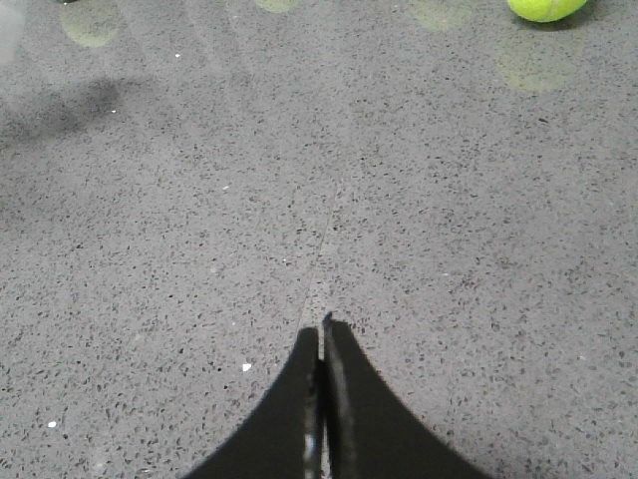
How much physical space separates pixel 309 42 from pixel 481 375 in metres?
0.321

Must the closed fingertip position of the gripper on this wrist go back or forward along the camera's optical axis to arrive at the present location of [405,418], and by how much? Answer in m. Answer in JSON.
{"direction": "back", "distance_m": 0.042}

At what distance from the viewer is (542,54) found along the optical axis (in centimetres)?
35.9

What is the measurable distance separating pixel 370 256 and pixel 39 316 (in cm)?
20.0

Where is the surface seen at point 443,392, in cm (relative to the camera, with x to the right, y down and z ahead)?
(5.7, 7.4, 22.3)

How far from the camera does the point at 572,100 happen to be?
32.4 cm

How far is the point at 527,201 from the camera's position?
0.280 m

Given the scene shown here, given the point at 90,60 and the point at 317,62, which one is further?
the point at 90,60

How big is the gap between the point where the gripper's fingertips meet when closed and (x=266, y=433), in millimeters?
46

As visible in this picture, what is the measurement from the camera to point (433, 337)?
0.240 meters

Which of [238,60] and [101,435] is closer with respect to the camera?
[101,435]

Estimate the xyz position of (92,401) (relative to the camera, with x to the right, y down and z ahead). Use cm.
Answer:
(-11.5, 8.9, 25.4)

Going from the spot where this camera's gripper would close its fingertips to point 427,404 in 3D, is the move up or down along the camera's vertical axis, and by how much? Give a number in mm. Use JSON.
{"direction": "down", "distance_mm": 47}

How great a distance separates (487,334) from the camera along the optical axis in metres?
0.236

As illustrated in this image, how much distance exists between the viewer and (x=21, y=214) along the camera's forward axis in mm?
360

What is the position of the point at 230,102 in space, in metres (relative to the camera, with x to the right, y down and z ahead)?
(-0.069, -0.102, 0.398)

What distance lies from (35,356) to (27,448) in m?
0.052

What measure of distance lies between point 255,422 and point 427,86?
0.330 m

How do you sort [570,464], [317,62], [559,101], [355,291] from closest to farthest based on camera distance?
[570,464]
[355,291]
[559,101]
[317,62]

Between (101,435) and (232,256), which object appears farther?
(232,256)

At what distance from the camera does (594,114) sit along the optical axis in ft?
1.025

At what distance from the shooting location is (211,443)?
0.229 meters

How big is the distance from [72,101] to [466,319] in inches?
15.43

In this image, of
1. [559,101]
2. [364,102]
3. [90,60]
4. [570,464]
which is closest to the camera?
[570,464]

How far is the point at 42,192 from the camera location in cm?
37.2

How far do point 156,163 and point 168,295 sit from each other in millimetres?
124

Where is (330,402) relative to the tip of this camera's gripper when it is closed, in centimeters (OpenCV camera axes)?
(0.0, 0.0, -2.6)
